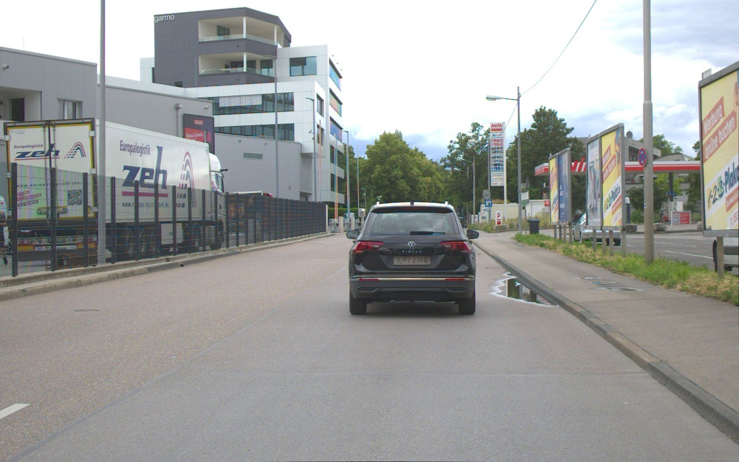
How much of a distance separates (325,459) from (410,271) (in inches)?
377

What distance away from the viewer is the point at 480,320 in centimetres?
1796

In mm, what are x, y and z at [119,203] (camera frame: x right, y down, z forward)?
(-5883, -552, 31396)

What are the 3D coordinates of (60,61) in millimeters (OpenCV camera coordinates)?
(-15558, -8308, 66945)

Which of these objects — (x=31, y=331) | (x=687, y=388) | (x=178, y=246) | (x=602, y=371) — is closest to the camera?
(x=687, y=388)

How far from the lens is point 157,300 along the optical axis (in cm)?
2222

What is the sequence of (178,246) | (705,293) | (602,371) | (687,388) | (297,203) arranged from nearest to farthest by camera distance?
(687,388) < (602,371) < (705,293) < (178,246) < (297,203)

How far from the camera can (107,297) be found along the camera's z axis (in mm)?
22941

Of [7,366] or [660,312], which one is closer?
[7,366]

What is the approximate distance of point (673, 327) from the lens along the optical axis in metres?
15.7

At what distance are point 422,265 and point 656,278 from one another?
929cm

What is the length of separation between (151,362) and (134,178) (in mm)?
26298

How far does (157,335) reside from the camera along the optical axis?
15.9m

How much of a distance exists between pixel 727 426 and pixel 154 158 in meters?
33.0

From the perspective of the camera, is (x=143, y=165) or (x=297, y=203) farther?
(x=297, y=203)

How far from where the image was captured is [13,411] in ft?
32.3

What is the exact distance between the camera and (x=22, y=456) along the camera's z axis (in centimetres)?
824

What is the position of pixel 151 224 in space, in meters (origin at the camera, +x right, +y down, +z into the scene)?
(-5.65, -0.04, 34.61)

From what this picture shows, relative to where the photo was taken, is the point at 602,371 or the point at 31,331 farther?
the point at 31,331

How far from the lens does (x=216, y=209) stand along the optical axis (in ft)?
146

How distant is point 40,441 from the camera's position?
8.74 m

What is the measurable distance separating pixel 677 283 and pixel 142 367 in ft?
42.3

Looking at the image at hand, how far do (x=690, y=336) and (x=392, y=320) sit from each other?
4680 millimetres
